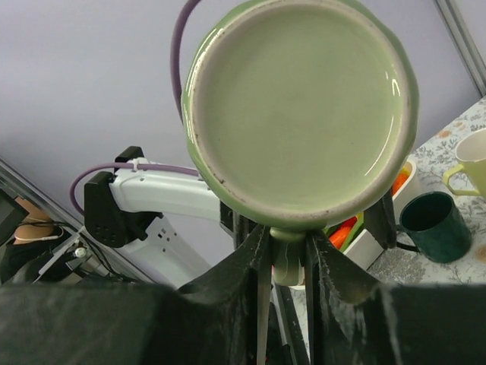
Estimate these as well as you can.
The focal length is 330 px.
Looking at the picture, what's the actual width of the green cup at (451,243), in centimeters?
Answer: Something like 8.0 cm.
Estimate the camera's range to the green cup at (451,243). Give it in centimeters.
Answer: Depth: 50.2 cm.
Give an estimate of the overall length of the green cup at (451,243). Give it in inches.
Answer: Roughly 4.4 in at its longest.
